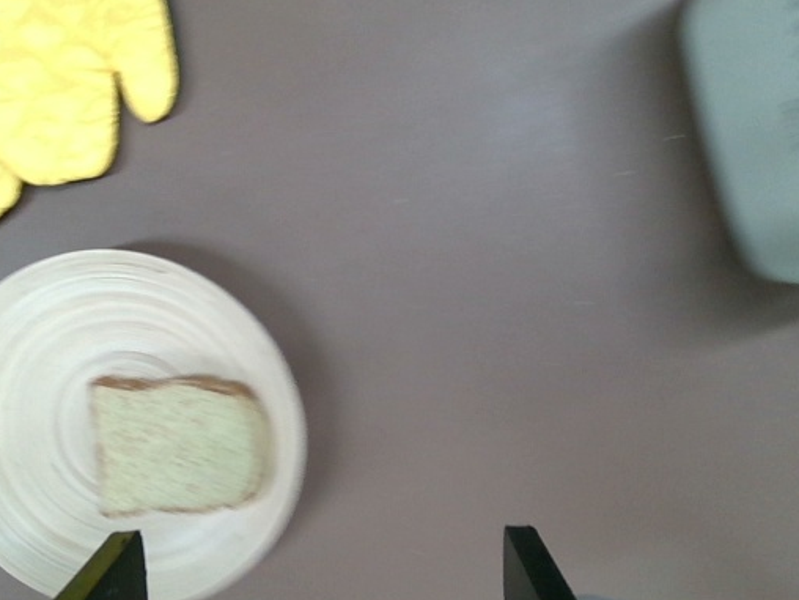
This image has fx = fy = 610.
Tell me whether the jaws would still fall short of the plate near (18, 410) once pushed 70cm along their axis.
No.
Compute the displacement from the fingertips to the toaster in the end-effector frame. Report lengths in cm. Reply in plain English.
Looks like 28.6cm right, 15.6cm up and 24.3cm forward.
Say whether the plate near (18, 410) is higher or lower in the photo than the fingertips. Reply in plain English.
The plate near (18, 410) is higher in the photo.
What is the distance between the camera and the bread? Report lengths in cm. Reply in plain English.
Roughly 49.1cm from the viewpoint.
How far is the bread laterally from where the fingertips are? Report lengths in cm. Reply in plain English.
My estimate is 13.5cm left.
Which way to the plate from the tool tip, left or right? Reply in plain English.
Looks like left.
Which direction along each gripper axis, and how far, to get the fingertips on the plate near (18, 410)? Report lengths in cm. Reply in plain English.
Move 27.8cm left, 5.8cm down and 34.2cm forward.
